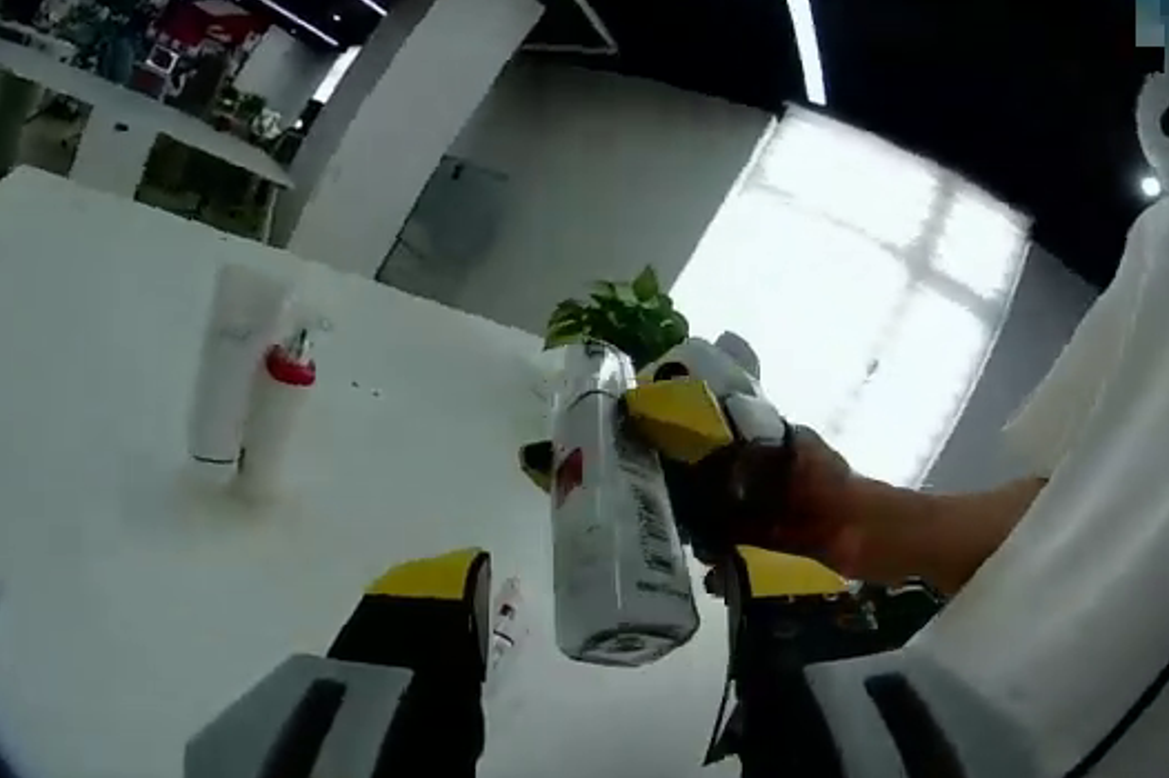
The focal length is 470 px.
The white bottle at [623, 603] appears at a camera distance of 9.4 centimetres.
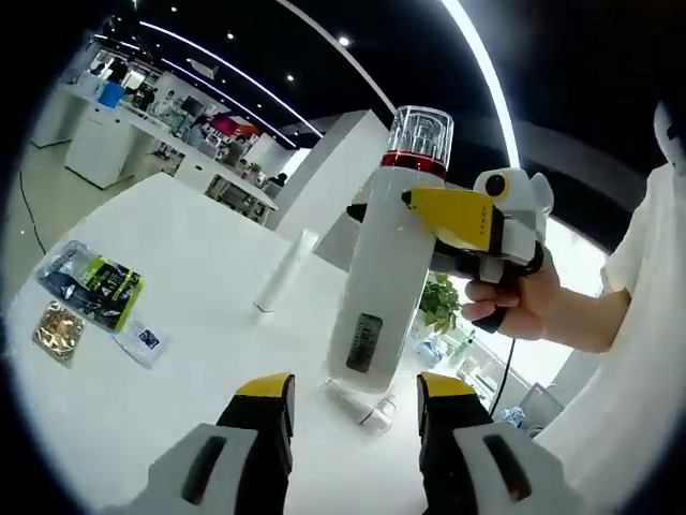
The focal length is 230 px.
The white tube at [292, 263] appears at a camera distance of 34.8 centimetres.
